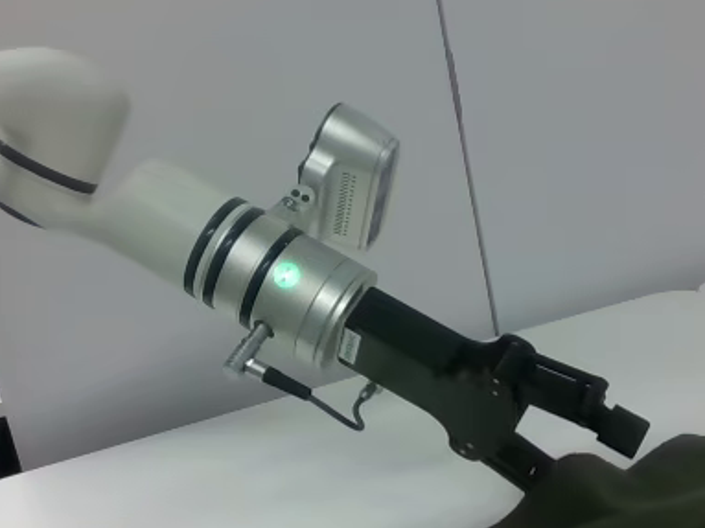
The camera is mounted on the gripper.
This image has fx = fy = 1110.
Give me the range from the camera to the spot at 394,328. In cm, please. Leave out the unit. -> 54.7
which one is more distant the spot at 345,481 or the spot at 65,192 -> spot at 345,481
What is the Euclidean distance between the spot at 345,481 and the spot at 358,190 (cm)? Leave out the unit. -> 20.2
Find the depth of the spot at 358,190. In cm, please. Leave out the unit. -> 57.8
Camera-wise, the spot at 617,52 or the spot at 181,262, which is closer? -> spot at 181,262
